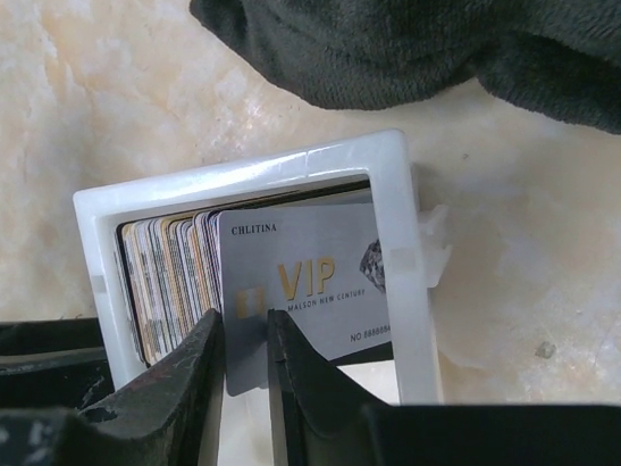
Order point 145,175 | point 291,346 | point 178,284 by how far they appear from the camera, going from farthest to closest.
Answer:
point 145,175, point 178,284, point 291,346

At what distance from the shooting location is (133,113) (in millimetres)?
250

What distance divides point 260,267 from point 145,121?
0.14 m

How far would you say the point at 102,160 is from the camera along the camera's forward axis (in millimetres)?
262

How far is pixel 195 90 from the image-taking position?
23.5cm

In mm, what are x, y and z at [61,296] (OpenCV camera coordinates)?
(-155, 39, 290)

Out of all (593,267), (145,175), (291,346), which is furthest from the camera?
(145,175)

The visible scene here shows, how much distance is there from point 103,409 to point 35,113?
258mm

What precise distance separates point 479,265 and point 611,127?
7.0cm

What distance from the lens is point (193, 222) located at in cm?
15.3

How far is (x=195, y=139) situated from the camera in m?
0.24

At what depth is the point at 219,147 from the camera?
236mm

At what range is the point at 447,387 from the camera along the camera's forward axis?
8.53 inches

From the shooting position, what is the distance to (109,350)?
166mm

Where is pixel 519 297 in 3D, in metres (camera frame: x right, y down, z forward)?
(0.082, 0.026, 0.201)

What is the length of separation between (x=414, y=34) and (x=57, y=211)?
0.23 meters

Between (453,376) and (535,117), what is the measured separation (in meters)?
0.11

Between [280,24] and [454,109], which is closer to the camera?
[280,24]

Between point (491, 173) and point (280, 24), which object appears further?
point (491, 173)

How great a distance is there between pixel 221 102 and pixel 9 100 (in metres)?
0.15

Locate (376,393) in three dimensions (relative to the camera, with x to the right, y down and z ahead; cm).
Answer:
(2.9, 7.2, 22.0)

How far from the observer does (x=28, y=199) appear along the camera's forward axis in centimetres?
28.6

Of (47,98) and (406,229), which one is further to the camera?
(47,98)
